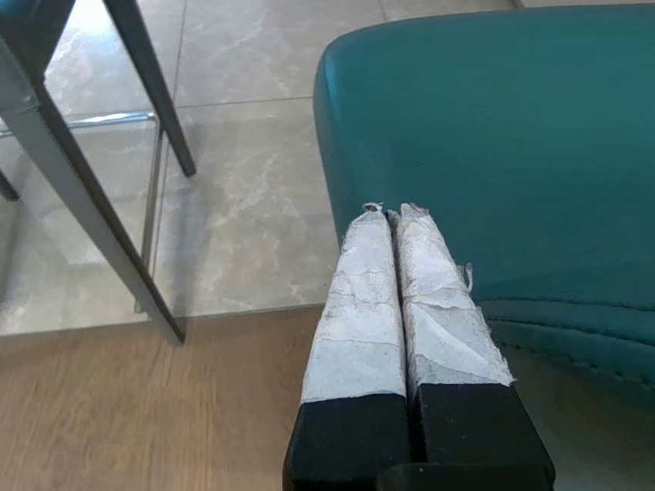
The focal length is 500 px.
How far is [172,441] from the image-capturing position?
2.735ft

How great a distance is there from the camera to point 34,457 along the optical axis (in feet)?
2.697

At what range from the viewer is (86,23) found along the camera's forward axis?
5.005 feet

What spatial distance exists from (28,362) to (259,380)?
42.2cm

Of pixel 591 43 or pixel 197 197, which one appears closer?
pixel 591 43

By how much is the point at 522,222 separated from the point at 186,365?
75.0 centimetres

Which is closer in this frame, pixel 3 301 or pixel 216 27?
pixel 3 301

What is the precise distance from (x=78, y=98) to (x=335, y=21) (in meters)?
0.766

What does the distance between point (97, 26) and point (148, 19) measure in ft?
0.496

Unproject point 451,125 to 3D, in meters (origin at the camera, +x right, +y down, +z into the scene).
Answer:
(0.088, -0.085, 0.348)

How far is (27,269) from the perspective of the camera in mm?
1028

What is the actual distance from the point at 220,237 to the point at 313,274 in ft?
0.722

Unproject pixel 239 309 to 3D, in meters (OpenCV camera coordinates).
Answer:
(-0.169, 0.124, 0.969)

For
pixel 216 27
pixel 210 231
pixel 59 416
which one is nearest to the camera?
pixel 59 416

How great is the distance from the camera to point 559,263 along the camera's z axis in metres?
0.283

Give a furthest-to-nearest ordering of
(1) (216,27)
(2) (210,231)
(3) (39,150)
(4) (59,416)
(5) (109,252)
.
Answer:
(1) (216,27), (2) (210,231), (4) (59,416), (5) (109,252), (3) (39,150)

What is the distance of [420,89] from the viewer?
14.57 inches

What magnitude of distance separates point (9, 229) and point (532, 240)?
44.41 inches

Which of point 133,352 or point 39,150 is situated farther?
point 133,352

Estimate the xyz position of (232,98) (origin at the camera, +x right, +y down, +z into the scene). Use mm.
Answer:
(-250, -388, 1325)

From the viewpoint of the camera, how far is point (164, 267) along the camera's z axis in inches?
40.45

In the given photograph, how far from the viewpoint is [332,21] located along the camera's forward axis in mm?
1521

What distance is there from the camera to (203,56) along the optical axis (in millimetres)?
1430
